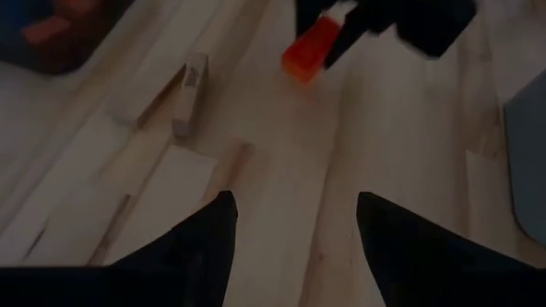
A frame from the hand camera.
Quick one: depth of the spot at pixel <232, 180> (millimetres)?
The spot at pixel <232, 180> sits about 245 millimetres away.
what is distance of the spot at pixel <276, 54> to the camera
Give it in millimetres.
About 320 millimetres from the camera.
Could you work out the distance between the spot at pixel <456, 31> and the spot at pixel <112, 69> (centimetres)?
My estimate is 27.8 centimetres.
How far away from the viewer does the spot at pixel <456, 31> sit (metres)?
0.188 metres, roughly.
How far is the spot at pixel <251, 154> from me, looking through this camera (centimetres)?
Roughly 25.9 centimetres from the viewpoint.
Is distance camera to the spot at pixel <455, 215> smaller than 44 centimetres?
yes
